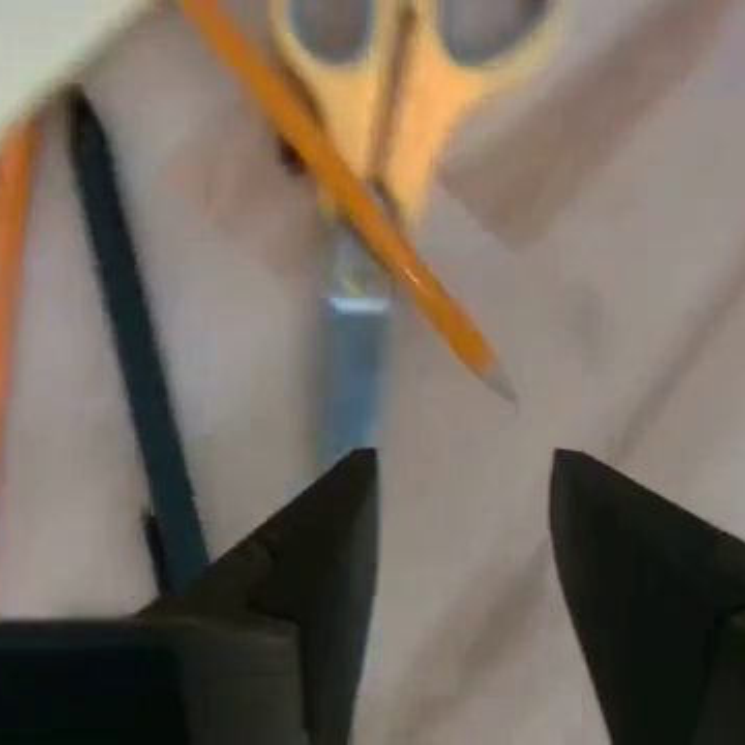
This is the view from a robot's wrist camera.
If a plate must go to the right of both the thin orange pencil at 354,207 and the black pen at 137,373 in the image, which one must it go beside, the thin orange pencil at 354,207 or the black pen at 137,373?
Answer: the thin orange pencil
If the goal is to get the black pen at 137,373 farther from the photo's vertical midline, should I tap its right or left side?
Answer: right
